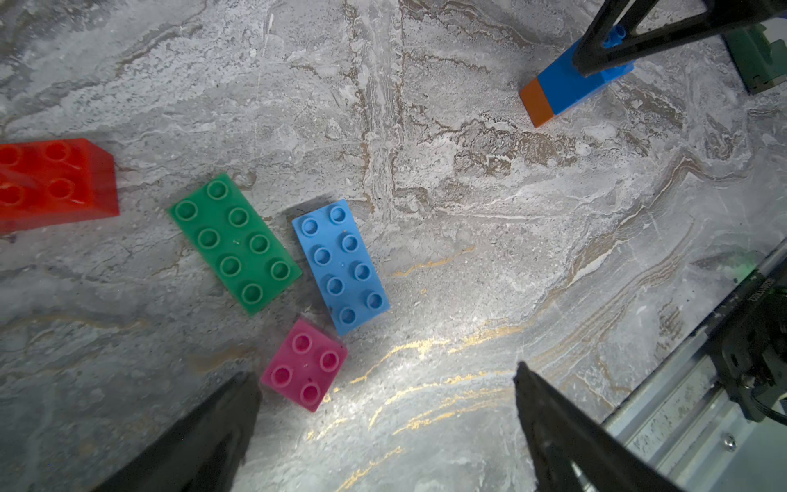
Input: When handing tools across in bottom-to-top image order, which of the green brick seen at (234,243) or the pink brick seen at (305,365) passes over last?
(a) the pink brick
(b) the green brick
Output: b
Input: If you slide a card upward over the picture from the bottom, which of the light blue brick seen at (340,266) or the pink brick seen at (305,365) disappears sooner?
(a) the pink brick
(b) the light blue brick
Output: a
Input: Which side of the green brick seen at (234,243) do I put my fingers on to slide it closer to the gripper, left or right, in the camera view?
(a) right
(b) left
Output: b
